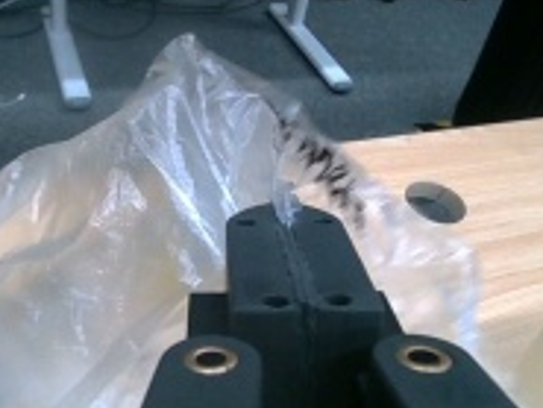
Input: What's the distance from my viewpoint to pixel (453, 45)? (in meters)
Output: 2.260 m
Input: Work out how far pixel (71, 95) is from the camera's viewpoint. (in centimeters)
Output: 155.7 cm
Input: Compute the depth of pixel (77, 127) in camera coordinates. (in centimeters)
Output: 152.3 cm
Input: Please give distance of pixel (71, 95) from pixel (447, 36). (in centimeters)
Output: 137.4 cm
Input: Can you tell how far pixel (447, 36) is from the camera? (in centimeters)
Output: 230.9 cm
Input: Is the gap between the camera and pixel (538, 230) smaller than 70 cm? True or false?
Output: true
